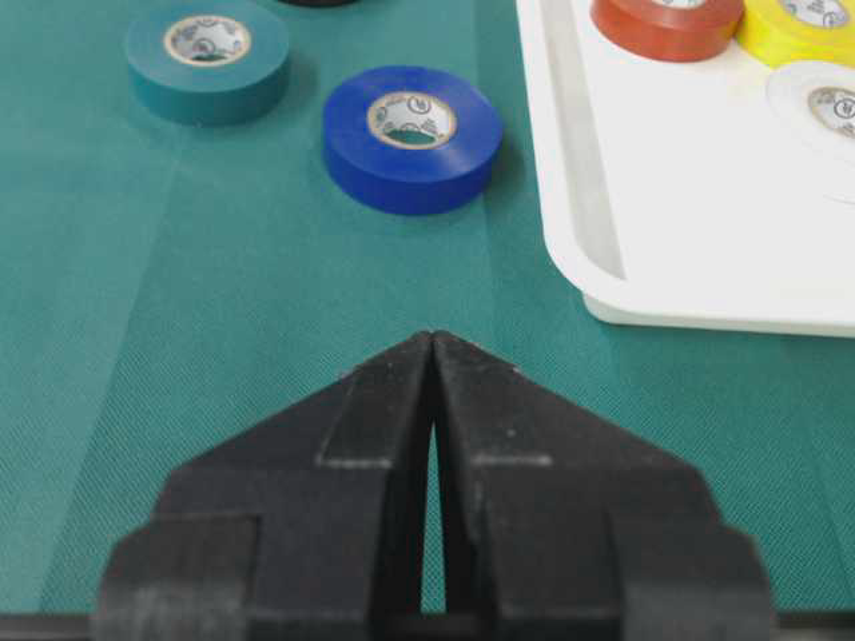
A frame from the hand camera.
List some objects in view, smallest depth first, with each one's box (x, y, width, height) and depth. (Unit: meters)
- blue tape roll: [126, 0, 164, 126], 0.361 m
- white tray: [517, 0, 338, 337], 0.365 m
- blue tape roll: [323, 67, 179, 148], 0.369 m
- white tape roll: [767, 61, 88, 142], 0.386 m
- red tape roll: [590, 0, 154, 61], 0.406 m

